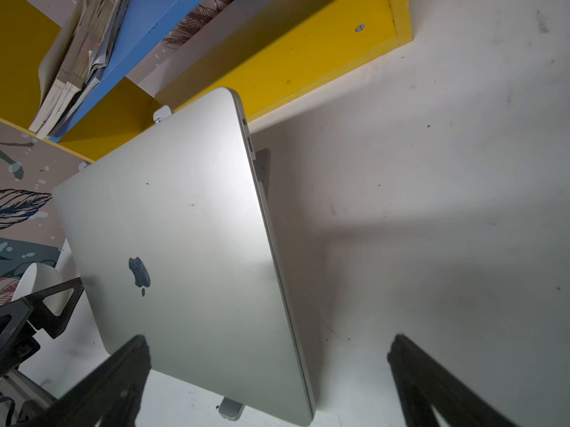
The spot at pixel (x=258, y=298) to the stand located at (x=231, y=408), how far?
Around 4.3 inches.
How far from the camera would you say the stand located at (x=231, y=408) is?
Around 7.8 inches.
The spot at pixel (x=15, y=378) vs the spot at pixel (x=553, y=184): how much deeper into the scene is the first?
Around 11.6 inches.
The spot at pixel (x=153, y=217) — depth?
Around 7.5 inches.
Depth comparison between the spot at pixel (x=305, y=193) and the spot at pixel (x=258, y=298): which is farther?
The spot at pixel (x=305, y=193).
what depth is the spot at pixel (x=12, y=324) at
Around 8.6 inches.
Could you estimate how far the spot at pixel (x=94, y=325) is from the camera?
Around 15.1 inches.
